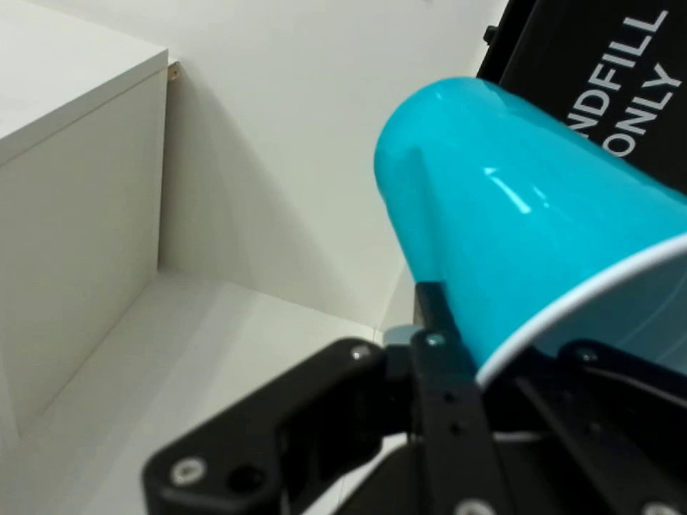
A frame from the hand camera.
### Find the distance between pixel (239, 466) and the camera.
approx. 86 mm

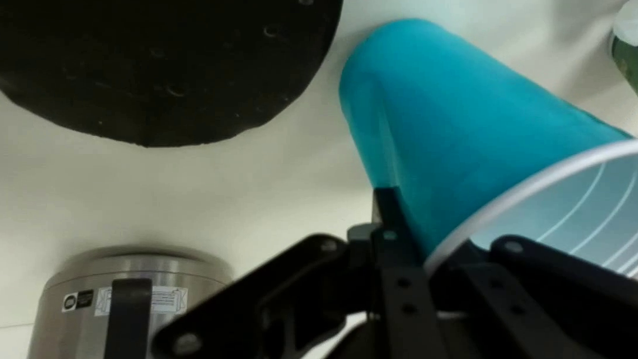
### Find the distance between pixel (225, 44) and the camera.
approx. 190 mm

